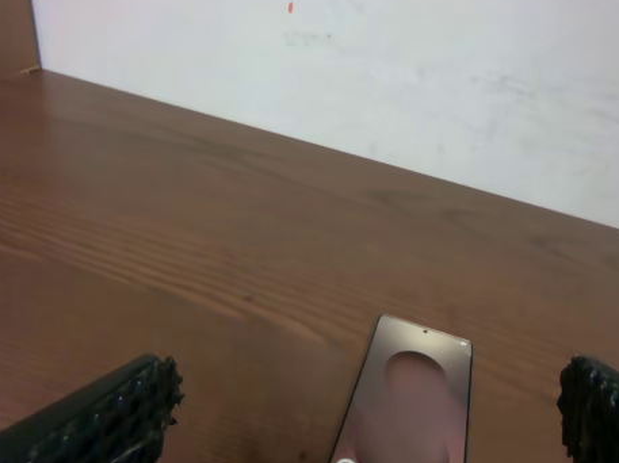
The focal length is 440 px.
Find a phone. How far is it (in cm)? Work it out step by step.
Location: (404, 425)
Opposite edges: (352, 391), (468, 399)
Apparent span = sqrt((468 - 352)^2 + (399 - 391)^2) = 116 px
Real span ≈ 7.9 cm
Distance = focal length * real span / apparent span = 440 * 7.9 / 116 = 30.0 cm
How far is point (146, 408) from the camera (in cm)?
9.3
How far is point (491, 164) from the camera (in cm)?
59.7
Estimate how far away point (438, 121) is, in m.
0.580
